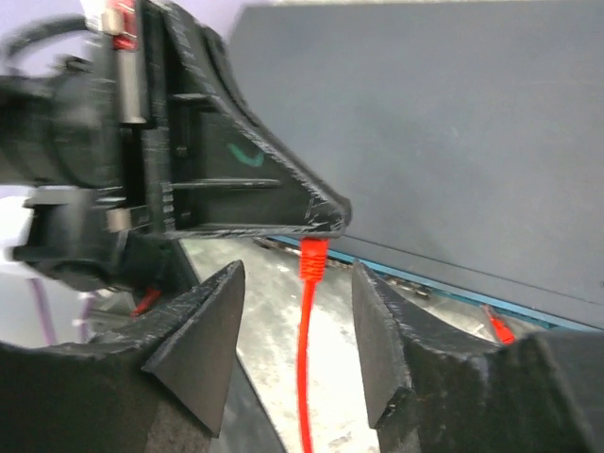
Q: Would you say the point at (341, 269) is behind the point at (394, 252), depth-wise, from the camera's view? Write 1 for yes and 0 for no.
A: 1
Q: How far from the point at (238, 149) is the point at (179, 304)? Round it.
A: about 9 cm
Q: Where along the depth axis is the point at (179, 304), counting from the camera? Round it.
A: about 10 cm
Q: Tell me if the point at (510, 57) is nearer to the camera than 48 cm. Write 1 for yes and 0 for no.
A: 1
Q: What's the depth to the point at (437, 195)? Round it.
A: about 31 cm
